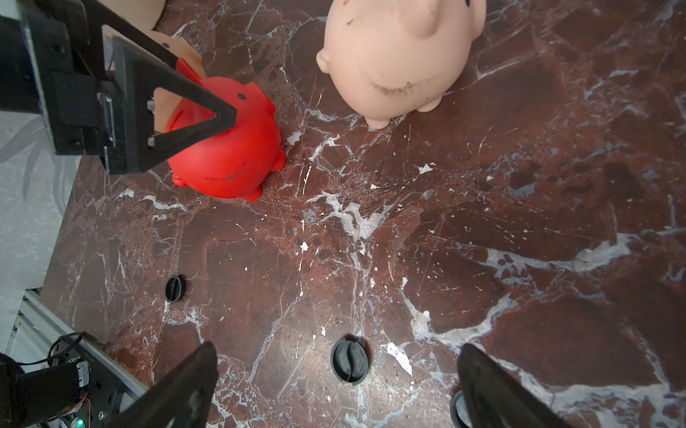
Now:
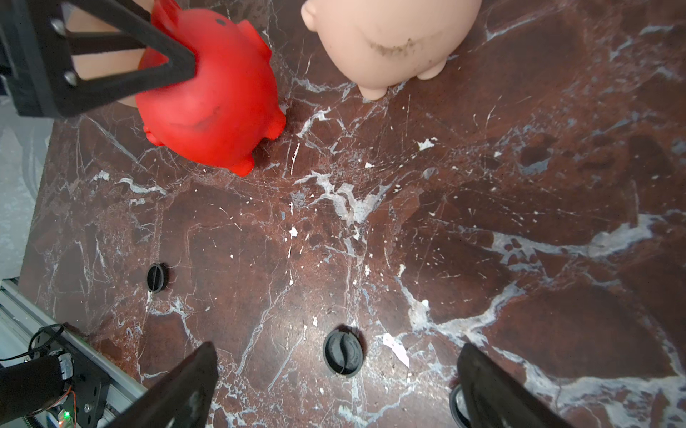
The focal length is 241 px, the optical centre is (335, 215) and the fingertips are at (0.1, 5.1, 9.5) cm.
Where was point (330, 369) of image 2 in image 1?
[337, 377]
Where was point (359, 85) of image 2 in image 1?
[365, 116]
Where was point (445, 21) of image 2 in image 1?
[438, 67]
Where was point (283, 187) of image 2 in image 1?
[295, 205]
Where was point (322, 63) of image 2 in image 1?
[332, 97]
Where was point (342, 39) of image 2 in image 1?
[350, 81]
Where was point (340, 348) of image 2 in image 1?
[347, 356]
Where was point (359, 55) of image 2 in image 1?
[365, 94]
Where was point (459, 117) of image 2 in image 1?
[454, 145]
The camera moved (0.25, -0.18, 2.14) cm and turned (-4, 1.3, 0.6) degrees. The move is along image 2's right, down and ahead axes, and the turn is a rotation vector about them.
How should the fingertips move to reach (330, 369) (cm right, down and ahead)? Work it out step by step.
Match in image 1: (337, 377)
Lens distortion: small, but non-square pixels can throw off triangulation
Estimated depth ≈ 20.7 cm
Right of the camera ≈ -0.4 cm
Down from the camera ≈ 12.3 cm
From the fingertips = (right, down, depth) - fingertips = (-0.4, 12.3, 20.7) - (0.1, 5.1, 9.5) = (-0.5, 7.2, 11.2) cm
Between the fingers? no
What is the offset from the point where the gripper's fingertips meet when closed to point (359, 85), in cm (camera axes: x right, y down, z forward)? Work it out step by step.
Match in image 1: (365, 116)
Lens distortion: small, but non-square pixels can throw off triangulation
Estimated depth ≈ 20.2 cm
Right of the camera ≈ 2.1 cm
Down from the camera ≈ -10.2 cm
From the fingertips = (right, down, depth) - fingertips = (2.1, -10.2, 20.2) - (0.1, 5.1, 9.5) = (2.0, -15.3, 10.7) cm
Between the fingers? no
